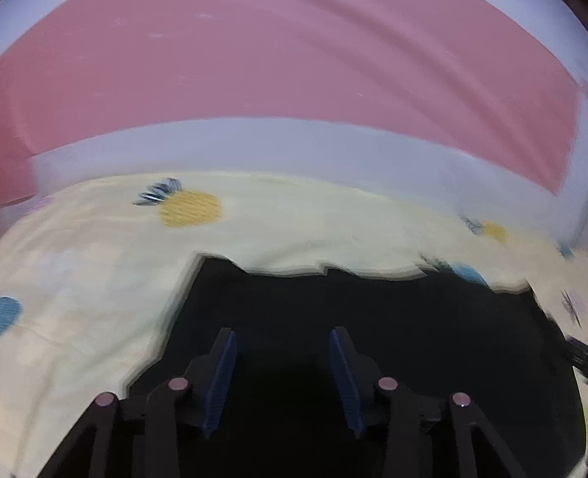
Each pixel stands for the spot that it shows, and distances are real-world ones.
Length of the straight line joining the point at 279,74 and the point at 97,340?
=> About 0.524 metres.
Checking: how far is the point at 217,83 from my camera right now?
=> About 0.432 metres.
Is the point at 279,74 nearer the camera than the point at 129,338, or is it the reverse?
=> The point at 129,338.
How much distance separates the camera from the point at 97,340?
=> About 0.218 metres.
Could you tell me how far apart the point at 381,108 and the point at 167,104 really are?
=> About 0.441 metres.
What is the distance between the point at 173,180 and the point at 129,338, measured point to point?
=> About 0.361 metres.
